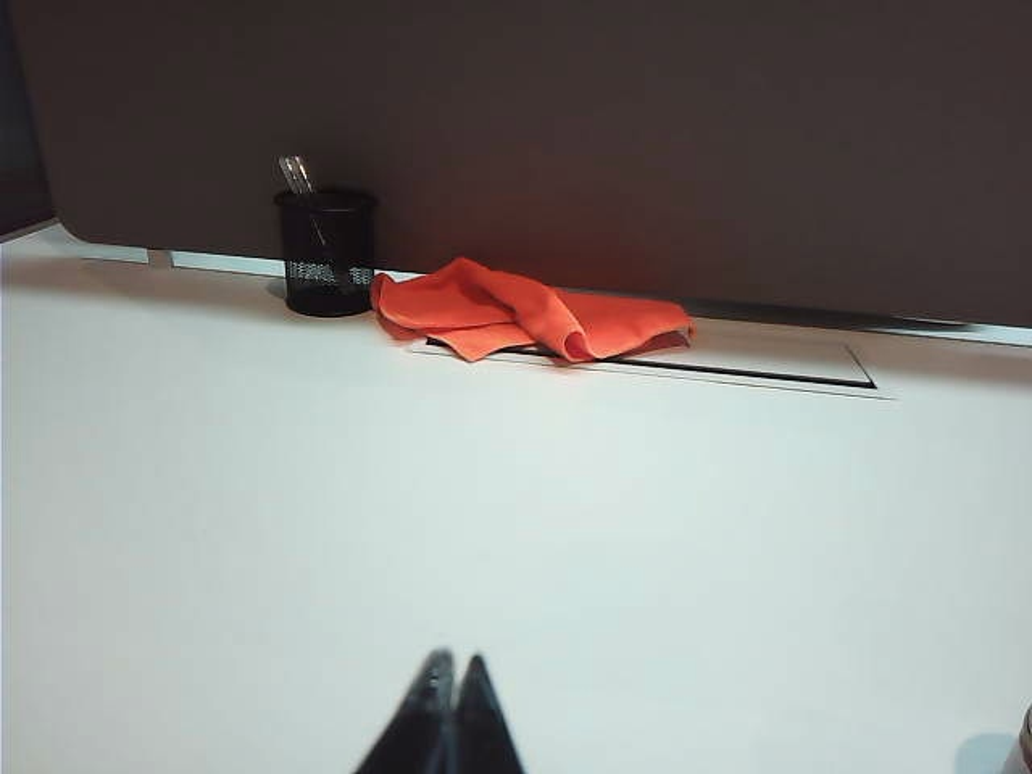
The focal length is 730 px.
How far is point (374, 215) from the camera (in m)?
0.709
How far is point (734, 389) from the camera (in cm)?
57.8
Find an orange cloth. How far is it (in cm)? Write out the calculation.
Position in the image: (481, 310)
Edge pixels: (371, 288), (639, 346)
Size in the image = √((639 − 371)² + (346 − 288)²) = 274 px
Real size ≈ 25.4 cm
Depth = focal length × real size / size in the image = 730 × 25.4 / 274 = 67.7 cm
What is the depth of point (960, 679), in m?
0.321
